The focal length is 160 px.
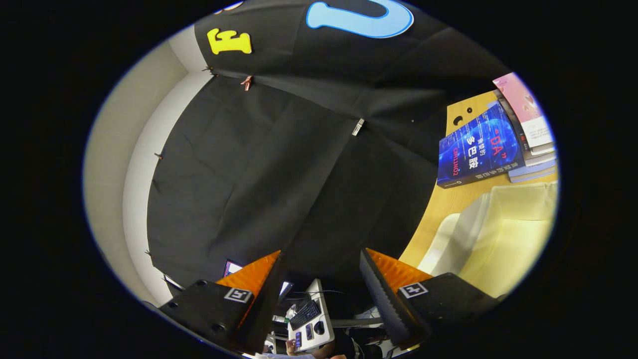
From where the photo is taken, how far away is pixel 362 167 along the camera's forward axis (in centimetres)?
77.8

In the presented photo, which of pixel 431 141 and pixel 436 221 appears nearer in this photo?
pixel 436 221

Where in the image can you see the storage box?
(499, 234)

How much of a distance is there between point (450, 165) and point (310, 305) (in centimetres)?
92.6

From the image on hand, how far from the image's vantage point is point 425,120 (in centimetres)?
63.1

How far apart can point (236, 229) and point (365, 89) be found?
100.7cm

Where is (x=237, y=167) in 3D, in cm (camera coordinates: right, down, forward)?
(-43.2, -10.4, 73.1)

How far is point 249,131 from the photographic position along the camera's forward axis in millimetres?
741

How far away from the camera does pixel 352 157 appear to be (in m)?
0.775

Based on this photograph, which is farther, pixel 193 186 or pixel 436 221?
pixel 193 186

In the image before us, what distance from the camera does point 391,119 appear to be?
0.712 metres

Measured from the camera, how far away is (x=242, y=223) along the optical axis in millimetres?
727

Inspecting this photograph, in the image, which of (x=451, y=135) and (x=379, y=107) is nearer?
(x=451, y=135)

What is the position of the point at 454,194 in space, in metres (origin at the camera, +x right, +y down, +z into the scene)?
(0.355, 0.025, 0.338)

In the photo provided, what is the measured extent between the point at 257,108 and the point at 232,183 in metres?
0.477

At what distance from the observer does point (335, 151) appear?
769 mm

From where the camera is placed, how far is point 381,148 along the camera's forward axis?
78.3 cm

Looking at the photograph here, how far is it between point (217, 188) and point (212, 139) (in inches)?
12.56
